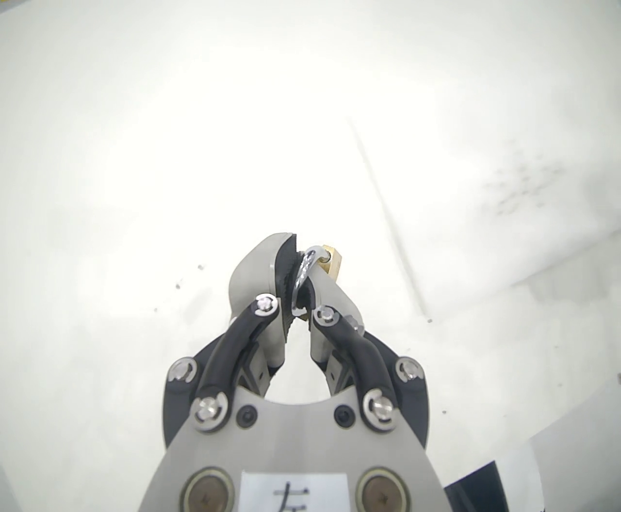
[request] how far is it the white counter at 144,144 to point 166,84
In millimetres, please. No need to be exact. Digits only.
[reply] 59
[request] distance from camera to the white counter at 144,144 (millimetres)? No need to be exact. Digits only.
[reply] 190
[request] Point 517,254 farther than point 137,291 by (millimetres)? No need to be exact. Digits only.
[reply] 30
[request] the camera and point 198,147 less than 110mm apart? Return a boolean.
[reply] false
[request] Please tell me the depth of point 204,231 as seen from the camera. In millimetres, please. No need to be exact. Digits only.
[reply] 190
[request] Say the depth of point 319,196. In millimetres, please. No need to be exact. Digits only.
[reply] 200
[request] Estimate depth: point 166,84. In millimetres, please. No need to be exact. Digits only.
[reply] 196
